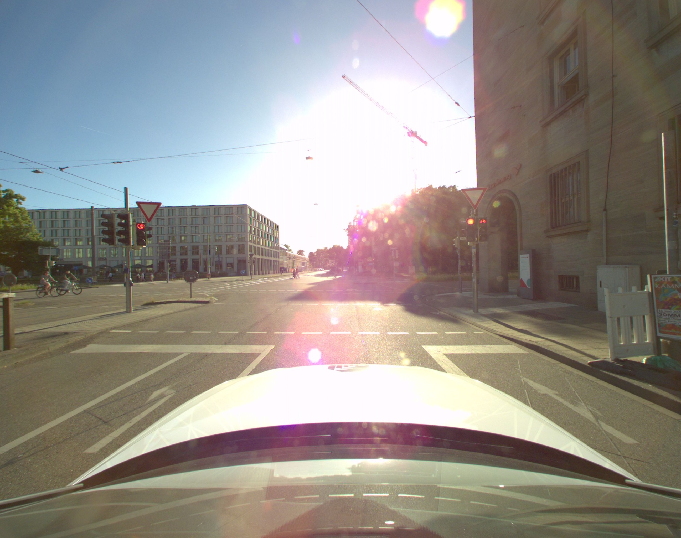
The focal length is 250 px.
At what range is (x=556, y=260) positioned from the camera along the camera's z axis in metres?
9.09

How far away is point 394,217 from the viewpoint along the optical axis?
43.8 meters

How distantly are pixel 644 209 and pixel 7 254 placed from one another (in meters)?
61.5

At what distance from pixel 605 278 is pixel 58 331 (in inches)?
573

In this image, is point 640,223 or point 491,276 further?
point 491,276

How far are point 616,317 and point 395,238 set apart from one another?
3985 centimetres

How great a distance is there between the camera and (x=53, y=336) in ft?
19.5

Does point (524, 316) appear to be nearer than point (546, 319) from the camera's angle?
No

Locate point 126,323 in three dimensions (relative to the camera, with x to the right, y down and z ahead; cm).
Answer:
(-634, 159, 738)

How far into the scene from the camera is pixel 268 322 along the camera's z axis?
7.40m

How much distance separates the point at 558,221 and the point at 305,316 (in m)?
9.40

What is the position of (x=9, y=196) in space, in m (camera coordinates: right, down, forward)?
(-55.06, -11.57, 41.83)

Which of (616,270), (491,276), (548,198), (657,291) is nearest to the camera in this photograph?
(657,291)

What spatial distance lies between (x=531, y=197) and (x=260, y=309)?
11.7m

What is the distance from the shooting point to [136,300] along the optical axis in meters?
13.9

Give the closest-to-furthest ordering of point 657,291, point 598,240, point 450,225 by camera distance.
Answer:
point 657,291 < point 598,240 < point 450,225

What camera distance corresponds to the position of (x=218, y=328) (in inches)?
266

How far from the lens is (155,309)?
9.64m

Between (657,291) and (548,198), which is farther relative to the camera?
(548,198)

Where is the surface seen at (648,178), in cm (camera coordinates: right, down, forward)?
(742, -215, 624)

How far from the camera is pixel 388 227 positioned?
47044 mm

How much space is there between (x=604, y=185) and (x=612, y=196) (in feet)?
1.39

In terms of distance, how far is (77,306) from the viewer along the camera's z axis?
38.9 feet
